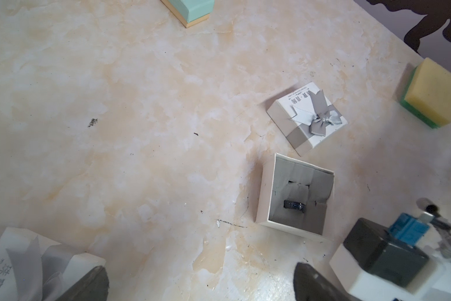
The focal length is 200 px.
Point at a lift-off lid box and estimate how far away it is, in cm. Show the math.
Position in the image: (264, 193)
Edges: (289, 232), (300, 160)
Size in the image = sqrt((300 - 289)^2 + (232 - 160)^2) = 73 px
Real size ≈ 7.5 cm
Depth = focal length * real size / size in the image = 200 * 7.5 / 73 = 20.5 cm
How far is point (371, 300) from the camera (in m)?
0.133
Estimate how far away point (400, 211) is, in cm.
25.8
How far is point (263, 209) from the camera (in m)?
0.215
